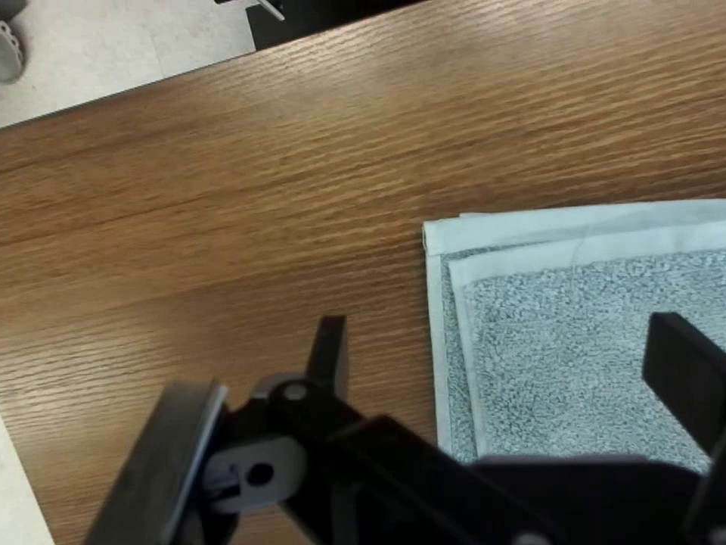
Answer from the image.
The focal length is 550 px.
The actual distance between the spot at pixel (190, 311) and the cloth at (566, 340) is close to 20.3 cm.
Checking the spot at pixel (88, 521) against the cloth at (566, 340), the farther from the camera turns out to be the spot at pixel (88, 521).
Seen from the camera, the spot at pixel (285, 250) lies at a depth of 30.1 cm.
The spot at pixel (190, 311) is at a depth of 31.8 cm.
